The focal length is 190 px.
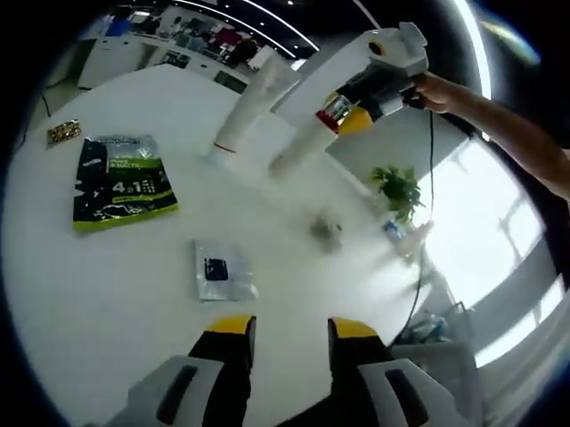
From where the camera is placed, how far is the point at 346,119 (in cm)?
19.7

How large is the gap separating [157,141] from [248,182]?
16.8 centimetres

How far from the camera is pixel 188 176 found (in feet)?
0.687

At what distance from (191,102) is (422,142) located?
109.77 inches

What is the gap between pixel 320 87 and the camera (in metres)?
2.023

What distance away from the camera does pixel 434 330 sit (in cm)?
97.4

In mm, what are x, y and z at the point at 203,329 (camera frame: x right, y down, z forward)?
(-71, 77, 122)

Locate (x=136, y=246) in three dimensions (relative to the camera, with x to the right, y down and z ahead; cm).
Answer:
(-13.2, 1.3, 11.8)

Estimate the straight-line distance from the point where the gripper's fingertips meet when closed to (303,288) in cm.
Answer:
11.2

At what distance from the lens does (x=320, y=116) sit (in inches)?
8.55

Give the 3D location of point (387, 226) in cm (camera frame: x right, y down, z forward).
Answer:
(52.5, -3.0, 95.9)

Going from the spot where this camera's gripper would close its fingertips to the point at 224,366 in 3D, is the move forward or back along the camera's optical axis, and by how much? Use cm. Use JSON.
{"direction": "back", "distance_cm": 7.0}

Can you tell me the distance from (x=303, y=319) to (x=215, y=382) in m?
0.168

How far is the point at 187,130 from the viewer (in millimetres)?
267

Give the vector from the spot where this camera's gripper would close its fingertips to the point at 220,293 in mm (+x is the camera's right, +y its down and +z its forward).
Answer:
(-63, 4, 29)

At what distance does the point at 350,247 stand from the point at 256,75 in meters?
0.392

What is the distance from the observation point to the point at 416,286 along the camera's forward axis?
78.7 centimetres

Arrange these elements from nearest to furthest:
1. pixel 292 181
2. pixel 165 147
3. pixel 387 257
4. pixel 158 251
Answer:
pixel 158 251, pixel 165 147, pixel 292 181, pixel 387 257

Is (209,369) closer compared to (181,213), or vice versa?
(209,369)

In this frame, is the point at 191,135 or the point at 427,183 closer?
the point at 191,135

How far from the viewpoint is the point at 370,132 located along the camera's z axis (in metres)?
2.518

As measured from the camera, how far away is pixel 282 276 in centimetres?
22.3

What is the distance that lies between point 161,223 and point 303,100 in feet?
8.930

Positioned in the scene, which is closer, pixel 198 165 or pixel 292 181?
pixel 198 165

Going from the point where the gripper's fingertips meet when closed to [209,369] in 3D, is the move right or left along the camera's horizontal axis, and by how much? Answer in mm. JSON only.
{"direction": "left", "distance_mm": 27}

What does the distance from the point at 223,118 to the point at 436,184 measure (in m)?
2.485

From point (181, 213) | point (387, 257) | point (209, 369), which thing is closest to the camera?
point (209, 369)
